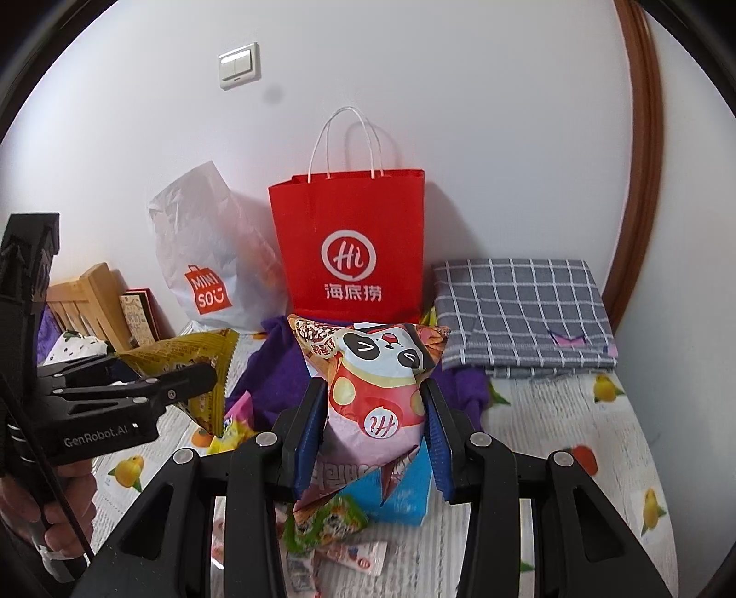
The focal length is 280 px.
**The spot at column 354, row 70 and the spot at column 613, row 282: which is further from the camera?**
spot at column 613, row 282

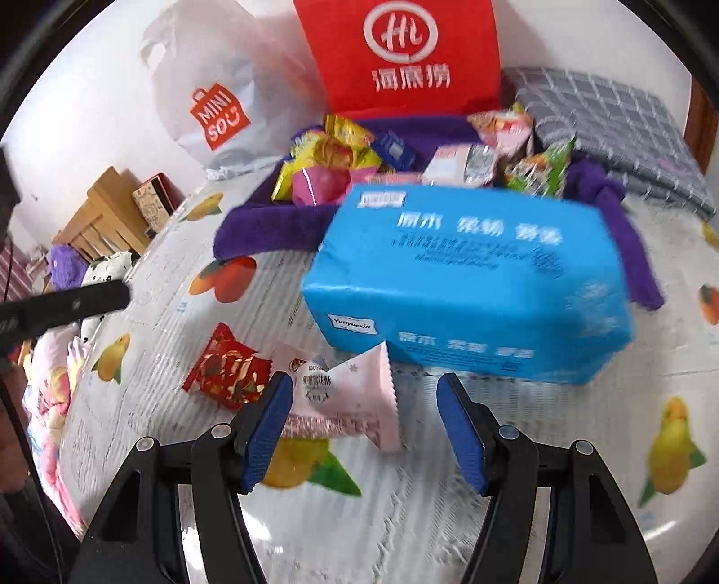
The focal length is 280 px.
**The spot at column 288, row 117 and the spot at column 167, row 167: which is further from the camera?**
spot at column 167, row 167

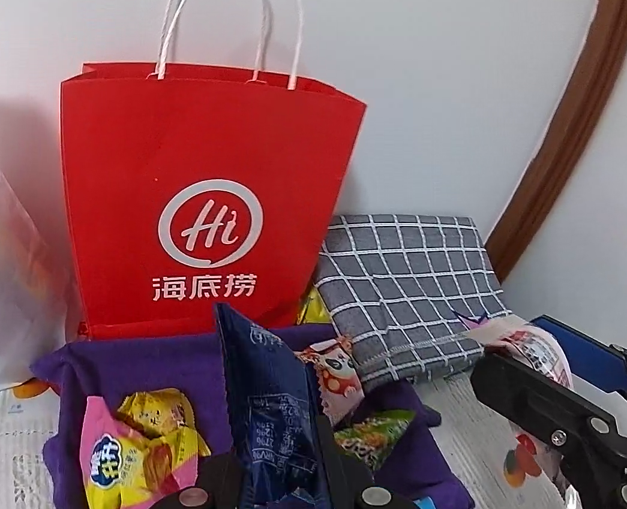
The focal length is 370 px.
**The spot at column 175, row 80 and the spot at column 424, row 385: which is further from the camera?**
spot at column 424, row 385

